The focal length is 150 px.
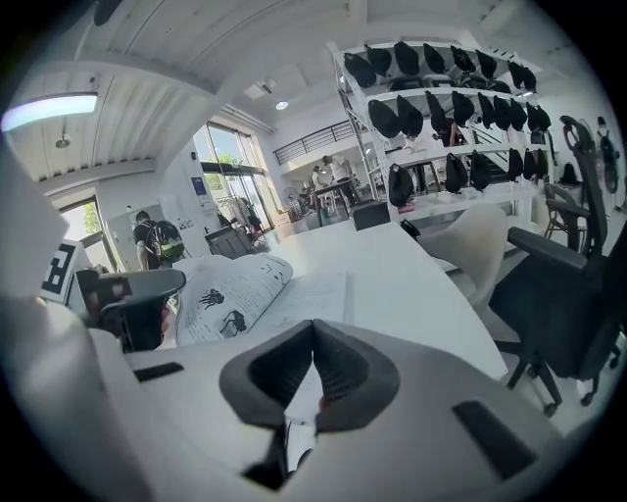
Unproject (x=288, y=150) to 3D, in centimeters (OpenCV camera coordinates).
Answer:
(-101.0, -411.3, 550.4)

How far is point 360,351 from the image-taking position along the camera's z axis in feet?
0.21

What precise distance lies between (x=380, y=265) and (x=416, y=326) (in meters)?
0.17

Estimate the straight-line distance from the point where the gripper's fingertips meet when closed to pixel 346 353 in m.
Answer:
0.04

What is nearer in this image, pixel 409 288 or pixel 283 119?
pixel 409 288

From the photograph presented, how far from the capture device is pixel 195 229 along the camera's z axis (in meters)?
2.22

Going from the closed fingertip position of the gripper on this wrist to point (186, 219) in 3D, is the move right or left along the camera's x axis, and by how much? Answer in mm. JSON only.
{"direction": "left", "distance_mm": 2189}

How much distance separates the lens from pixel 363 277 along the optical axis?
0.935 feet

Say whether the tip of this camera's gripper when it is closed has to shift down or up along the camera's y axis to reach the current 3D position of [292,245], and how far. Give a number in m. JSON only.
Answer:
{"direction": "up", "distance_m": 0.067}

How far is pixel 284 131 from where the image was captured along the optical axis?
5194 mm

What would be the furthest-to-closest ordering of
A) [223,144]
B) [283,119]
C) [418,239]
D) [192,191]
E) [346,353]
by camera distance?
[283,119] → [223,144] → [192,191] → [418,239] → [346,353]

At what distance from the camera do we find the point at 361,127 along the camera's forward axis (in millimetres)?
1061

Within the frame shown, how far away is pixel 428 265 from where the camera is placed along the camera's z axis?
9.22 inches

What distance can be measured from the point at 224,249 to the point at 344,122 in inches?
234.48

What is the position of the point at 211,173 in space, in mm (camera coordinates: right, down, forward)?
(-2727, -2030, 3265)

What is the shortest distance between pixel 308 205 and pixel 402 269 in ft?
18.02

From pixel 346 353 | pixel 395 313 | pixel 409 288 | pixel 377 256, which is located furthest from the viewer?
pixel 377 256

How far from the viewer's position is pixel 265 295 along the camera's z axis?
282 mm

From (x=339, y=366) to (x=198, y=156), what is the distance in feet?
14.51

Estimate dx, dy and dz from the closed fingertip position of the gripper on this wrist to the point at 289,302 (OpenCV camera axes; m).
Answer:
(-0.039, 0.054, 0.175)

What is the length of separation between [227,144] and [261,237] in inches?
137.09

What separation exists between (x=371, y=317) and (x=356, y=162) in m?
6.36

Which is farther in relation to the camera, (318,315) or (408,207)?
(408,207)

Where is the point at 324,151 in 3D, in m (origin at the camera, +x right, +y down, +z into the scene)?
(0.479, -3.833, 5.221)

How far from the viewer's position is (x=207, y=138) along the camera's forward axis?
319.5 centimetres

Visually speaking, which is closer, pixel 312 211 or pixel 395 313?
pixel 395 313

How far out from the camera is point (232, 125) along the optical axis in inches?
156.54
